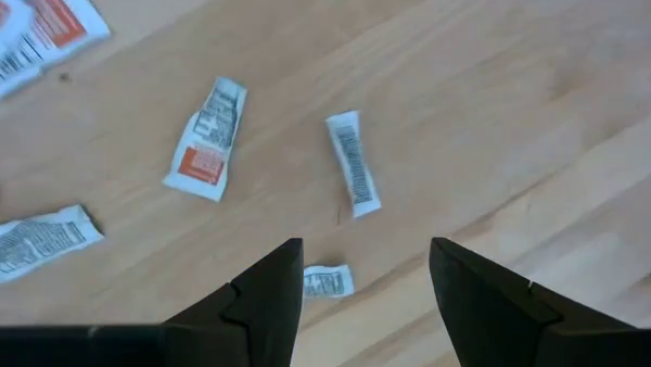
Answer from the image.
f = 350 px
how far away is point column 455, row 317 from the camera in this shot
A. 4.6 centimetres
B. 8.7 centimetres
Answer:
B. 8.7 centimetres
the depth at point column 400, row 362?
A. 12.7 centimetres
B. 25.2 centimetres
Answer:
B. 25.2 centimetres
Estimate the camera's range to point column 329, row 4.
A. 11.7 centimetres
B. 17.3 centimetres
C. 7.9 centimetres
Answer:
B. 17.3 centimetres
Say the depth of point column 416, row 247.
A. 56.8 centimetres
B. 22.5 centimetres
C. 90.2 centimetres
D. 35.8 centimetres
Answer:
B. 22.5 centimetres
